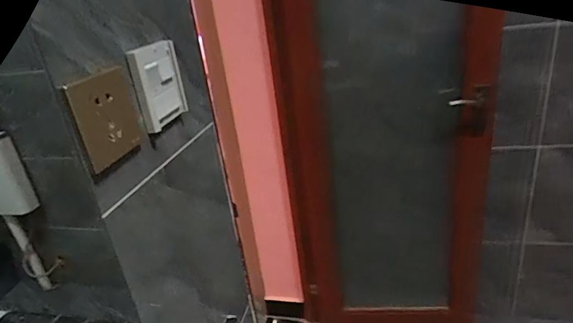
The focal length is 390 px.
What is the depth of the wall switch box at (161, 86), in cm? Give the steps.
Endpoints: (139, 47), (161, 131)
True span ≈ 11.0 cm
Span in pixels = √((161 − 139)² + (131 − 47)²) = 87 px
Distance = focal length × true span ÷ span in pixels = 390 × 11.0 ÷ 87 = 49.3 cm
